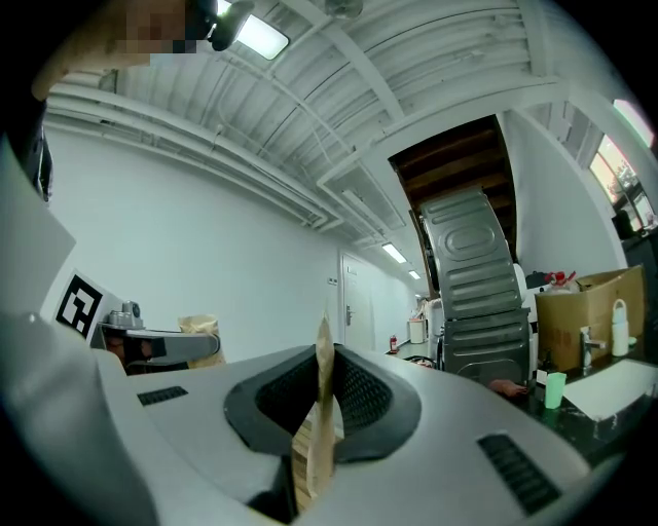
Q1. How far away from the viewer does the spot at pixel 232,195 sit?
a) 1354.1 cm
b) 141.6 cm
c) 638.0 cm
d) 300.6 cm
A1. b

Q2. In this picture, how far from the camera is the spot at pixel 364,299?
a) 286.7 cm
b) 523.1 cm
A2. a

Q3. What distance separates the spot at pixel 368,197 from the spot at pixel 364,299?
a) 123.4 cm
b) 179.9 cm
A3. b

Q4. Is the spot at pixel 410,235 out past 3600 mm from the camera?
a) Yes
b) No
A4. b

